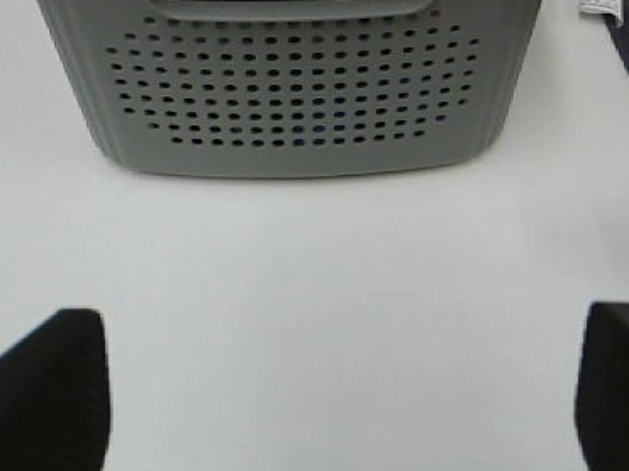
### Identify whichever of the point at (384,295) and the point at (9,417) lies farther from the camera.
The point at (384,295)

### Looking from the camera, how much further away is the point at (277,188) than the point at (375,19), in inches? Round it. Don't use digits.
Four inches

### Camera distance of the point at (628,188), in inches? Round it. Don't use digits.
Seventeen inches

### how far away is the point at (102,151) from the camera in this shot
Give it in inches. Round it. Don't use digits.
Eighteen inches

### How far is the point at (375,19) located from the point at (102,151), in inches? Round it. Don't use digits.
Seven inches

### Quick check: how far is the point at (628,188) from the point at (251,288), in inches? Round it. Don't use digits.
Eight inches

